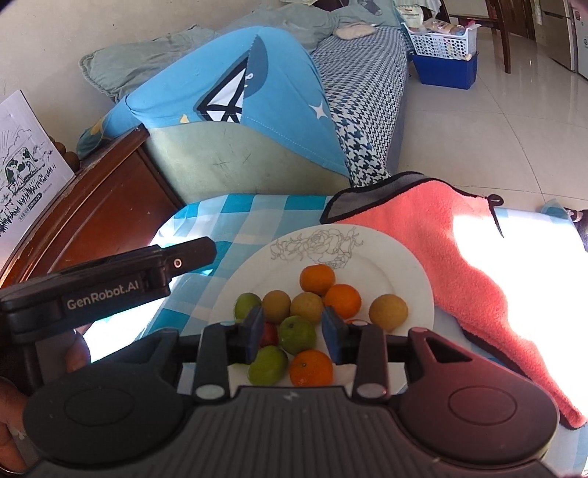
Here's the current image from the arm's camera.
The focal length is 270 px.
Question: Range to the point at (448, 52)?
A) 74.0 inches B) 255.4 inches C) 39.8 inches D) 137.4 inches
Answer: C)

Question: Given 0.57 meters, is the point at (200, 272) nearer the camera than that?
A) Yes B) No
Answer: A)

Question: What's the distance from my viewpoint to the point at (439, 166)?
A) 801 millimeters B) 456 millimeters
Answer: A)

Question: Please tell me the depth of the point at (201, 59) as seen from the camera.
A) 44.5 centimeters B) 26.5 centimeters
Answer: B)

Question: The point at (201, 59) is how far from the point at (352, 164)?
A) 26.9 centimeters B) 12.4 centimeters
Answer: A)

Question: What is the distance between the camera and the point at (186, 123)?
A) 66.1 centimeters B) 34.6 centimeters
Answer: B)

